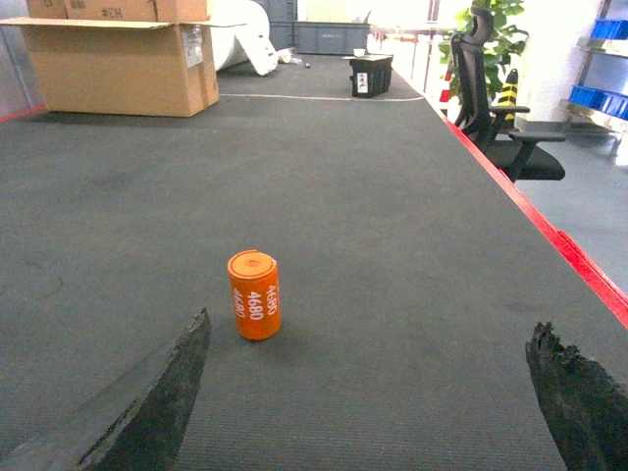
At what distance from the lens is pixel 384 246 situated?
0.57 meters

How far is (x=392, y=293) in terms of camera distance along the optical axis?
469 millimetres

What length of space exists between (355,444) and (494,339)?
0.19m

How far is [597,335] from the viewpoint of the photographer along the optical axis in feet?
1.36

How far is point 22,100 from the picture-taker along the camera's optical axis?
1.23 m

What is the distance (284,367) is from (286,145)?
69.3cm

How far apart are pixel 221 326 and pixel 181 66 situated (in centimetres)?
94.2

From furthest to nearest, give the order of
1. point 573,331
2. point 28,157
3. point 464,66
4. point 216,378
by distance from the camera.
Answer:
point 464,66
point 28,157
point 573,331
point 216,378

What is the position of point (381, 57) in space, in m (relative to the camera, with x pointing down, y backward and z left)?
(-0.716, -1.498, -0.228)

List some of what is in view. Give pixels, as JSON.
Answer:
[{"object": "black office chair", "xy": [520, 162]}]

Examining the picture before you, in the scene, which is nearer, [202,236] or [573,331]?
[573,331]

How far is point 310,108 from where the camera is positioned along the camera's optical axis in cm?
132.0

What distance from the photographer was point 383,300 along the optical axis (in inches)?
18.02

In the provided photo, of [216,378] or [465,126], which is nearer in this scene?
[216,378]

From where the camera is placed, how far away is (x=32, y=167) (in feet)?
2.65

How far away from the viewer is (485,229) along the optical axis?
62.0 cm

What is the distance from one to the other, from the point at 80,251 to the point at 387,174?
22.39 inches

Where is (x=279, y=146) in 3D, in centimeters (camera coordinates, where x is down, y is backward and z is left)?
(-23.8, -95.3, 10.2)
